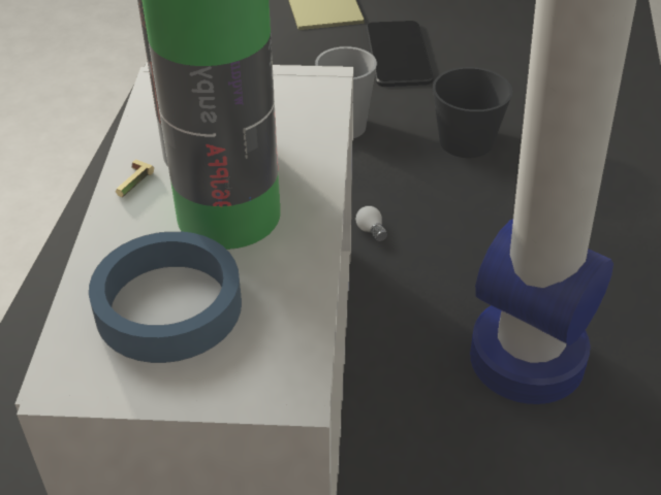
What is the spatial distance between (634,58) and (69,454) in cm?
96.6

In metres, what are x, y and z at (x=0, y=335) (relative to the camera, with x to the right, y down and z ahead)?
(-0.318, 0.085, 0.901)

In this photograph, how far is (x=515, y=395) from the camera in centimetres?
83.0

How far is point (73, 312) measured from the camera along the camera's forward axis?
0.61 metres

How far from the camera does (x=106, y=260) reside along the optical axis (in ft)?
2.02

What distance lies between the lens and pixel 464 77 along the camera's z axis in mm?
1109

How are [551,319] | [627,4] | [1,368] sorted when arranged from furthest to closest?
[1,368] > [551,319] > [627,4]

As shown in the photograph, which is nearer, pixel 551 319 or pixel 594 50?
pixel 594 50

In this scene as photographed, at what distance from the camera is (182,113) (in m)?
0.58

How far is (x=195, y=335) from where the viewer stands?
57.6cm

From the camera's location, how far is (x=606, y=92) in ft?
2.02

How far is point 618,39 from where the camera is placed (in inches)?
23.05

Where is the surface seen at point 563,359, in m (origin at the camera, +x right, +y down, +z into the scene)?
(0.207, 0.099, 0.830)

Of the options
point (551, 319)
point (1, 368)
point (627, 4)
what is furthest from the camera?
point (1, 368)

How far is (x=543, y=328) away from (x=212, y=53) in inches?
15.04

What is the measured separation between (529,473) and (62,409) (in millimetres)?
409

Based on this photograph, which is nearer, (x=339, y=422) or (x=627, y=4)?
(x=627, y=4)

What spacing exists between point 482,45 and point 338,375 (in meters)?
0.62

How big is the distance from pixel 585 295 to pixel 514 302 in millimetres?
58

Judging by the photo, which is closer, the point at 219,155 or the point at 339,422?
the point at 219,155

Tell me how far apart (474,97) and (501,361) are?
15.99 inches

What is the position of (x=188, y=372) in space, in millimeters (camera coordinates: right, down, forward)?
(-88, 77, 578)

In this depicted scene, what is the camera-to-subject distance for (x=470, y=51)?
50.16 inches
